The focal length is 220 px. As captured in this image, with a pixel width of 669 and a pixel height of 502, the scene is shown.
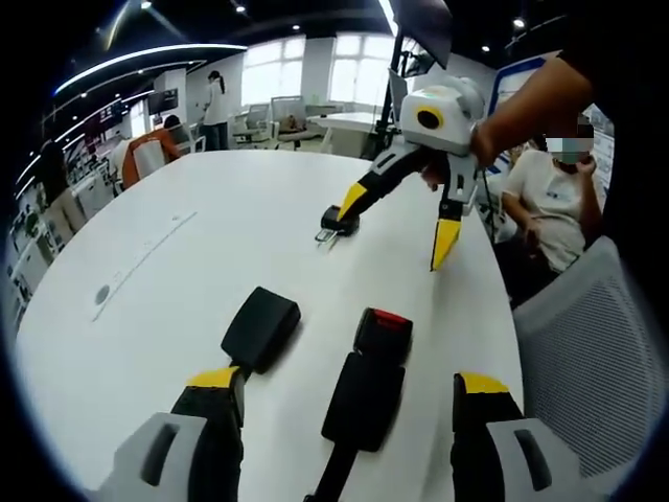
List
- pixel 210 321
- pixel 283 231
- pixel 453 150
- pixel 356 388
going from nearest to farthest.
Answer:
pixel 356 388 → pixel 453 150 → pixel 210 321 → pixel 283 231

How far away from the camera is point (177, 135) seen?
208.4cm

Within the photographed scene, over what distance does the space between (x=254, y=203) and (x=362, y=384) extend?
38.6cm

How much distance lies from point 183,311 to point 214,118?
13.329 ft

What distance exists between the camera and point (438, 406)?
170mm

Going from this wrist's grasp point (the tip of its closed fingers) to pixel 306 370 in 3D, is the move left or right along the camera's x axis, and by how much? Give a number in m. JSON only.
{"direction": "left", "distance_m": 0.039}

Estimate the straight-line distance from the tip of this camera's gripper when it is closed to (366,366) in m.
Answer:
0.063

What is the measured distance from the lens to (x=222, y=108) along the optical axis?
2.580 meters

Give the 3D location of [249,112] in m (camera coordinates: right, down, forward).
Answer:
(-1.617, -2.672, 2.773)

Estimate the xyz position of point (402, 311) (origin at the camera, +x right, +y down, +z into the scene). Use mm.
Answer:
(68, 47, 252)

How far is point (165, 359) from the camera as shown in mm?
167

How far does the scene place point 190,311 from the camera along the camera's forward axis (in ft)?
0.711

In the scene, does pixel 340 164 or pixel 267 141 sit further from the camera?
pixel 267 141

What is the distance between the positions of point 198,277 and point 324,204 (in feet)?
0.877

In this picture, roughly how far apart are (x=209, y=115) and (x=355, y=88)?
265.7 cm

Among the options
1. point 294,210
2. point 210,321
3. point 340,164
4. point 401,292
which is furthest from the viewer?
point 340,164

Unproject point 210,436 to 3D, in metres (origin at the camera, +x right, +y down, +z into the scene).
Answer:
(-0.046, 0.057, 0.049)

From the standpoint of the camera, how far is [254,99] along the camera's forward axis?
3.301 meters

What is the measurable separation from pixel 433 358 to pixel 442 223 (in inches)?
5.45

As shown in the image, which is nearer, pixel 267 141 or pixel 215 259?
pixel 215 259

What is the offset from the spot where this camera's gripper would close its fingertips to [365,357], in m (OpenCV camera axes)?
(0.014, 0.016, 0.067)

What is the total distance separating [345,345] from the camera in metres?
0.215

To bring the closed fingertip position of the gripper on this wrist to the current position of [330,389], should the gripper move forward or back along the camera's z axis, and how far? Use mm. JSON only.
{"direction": "forward", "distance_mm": 64}

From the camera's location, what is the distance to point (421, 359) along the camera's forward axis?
208 mm

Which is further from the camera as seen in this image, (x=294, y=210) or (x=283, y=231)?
(x=294, y=210)

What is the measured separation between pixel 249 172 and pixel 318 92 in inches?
162.58

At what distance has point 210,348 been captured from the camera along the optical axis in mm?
189
